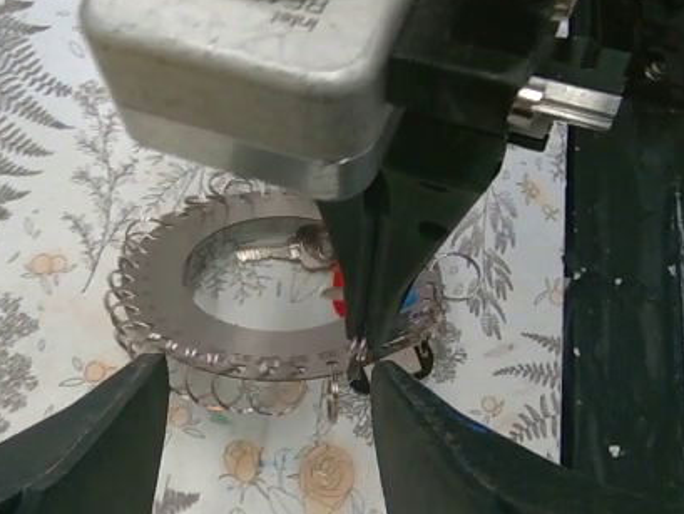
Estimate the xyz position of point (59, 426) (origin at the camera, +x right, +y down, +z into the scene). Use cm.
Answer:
(-4.3, 2.6, 9.5)

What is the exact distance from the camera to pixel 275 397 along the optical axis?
0.31 m

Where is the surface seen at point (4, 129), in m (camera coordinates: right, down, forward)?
(-0.177, -0.067, 0.331)

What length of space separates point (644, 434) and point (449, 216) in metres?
0.25

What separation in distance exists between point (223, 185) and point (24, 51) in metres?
0.14

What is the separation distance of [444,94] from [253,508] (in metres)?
0.25

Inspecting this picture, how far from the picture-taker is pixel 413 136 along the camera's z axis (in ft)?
0.44

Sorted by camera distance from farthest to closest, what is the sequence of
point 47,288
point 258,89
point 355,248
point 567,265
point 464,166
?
1. point 567,265
2. point 47,288
3. point 355,248
4. point 464,166
5. point 258,89

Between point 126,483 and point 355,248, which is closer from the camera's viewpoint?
point 126,483

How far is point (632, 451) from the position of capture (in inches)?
13.52

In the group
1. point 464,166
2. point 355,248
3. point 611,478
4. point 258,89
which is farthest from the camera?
point 611,478

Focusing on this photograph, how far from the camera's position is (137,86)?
3.45 inches

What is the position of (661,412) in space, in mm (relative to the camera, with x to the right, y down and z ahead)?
(165, 81, 354)

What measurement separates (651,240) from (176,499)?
297 mm

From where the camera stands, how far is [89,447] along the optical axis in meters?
0.09

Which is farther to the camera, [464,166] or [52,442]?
[464,166]

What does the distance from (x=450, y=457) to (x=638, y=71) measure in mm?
407

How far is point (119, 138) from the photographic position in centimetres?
34.4

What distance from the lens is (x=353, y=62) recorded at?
76 millimetres

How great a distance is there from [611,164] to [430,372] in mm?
176

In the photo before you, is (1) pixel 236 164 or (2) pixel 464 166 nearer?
(1) pixel 236 164

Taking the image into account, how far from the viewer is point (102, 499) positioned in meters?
0.09

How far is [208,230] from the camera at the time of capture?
300mm
